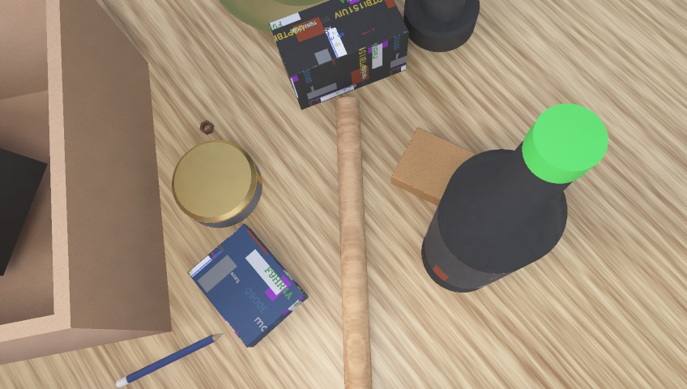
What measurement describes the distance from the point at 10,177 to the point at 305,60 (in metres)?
0.28

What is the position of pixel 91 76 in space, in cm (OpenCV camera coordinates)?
(-21.4, -10.0, 43.7)

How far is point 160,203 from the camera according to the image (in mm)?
536

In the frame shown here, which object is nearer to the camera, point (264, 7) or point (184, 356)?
point (184, 356)

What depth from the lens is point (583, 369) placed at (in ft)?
1.52

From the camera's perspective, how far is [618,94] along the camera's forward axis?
533mm

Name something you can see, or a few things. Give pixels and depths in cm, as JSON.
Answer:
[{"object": "bottle", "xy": [511, 201], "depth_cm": 26.5}, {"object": "box", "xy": [248, 285], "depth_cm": 47.8}, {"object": "can", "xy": [217, 184], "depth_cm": 50.0}]

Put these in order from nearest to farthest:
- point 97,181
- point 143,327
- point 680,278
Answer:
point 97,181 < point 143,327 < point 680,278

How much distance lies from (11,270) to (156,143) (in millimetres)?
193

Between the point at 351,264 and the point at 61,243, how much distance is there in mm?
240

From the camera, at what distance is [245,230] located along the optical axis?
0.49m

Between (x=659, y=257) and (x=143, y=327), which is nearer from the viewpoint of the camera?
(x=143, y=327)

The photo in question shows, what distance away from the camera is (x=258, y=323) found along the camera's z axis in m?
0.47

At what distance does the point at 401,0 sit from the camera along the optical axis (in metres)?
0.58

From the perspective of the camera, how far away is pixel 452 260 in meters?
0.37

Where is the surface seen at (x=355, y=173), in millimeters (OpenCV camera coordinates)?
(12, -21, 505)

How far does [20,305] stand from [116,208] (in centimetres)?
18.3

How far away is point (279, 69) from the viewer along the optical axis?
56.9cm
